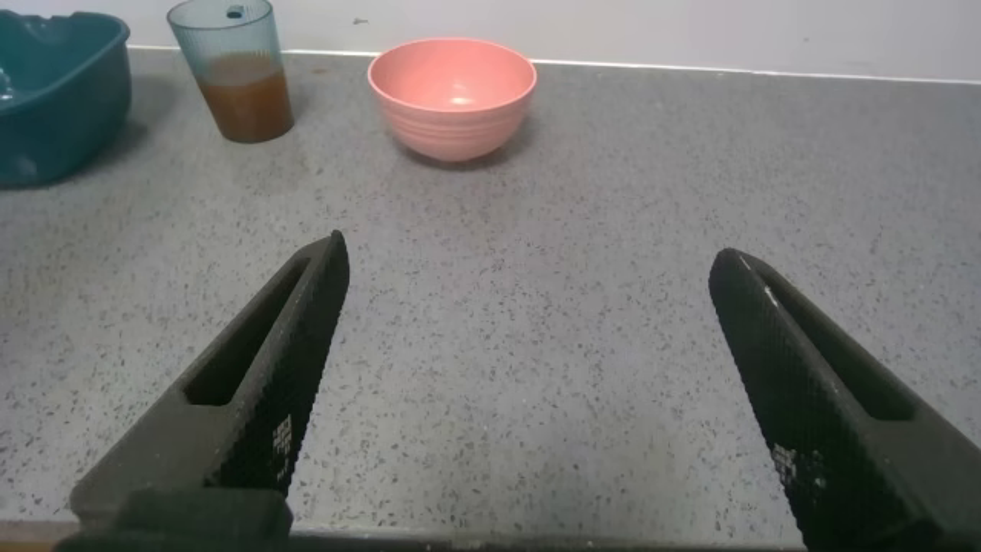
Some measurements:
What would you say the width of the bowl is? 0.123 meters
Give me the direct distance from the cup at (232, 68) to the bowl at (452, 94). 0.201 meters
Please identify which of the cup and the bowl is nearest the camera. the cup
